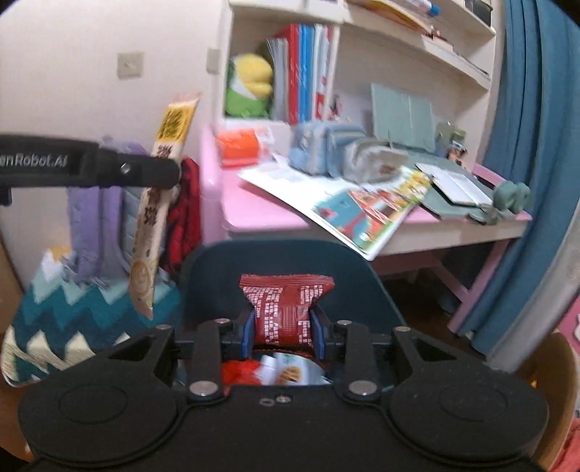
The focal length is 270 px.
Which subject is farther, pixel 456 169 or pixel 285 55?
pixel 456 169

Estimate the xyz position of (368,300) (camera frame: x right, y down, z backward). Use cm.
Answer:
(10.2, 6.4, -31.6)

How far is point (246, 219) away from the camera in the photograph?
39.0 cm

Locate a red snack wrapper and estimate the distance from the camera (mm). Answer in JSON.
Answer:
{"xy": [285, 309], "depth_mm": 133}

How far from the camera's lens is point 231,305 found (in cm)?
36.8

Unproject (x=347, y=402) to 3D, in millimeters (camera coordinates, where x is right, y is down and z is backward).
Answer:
(14, 35, -53)

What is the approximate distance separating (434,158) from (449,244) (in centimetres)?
39.9

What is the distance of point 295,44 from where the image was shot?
531mm

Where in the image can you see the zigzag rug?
[54, 312]

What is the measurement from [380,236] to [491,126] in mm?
1068

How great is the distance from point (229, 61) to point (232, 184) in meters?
0.383

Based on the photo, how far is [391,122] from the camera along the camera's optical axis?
2.608 ft

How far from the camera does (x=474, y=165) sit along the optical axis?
96.6 centimetres

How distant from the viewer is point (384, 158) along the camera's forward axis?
19.20 inches

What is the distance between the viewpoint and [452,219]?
51.8 centimetres

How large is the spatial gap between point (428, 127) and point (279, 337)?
3.424 ft

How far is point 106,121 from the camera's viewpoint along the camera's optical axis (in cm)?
66.6

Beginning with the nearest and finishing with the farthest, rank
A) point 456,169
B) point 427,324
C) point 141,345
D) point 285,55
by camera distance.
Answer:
point 141,345
point 285,55
point 456,169
point 427,324

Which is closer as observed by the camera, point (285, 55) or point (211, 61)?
point (285, 55)
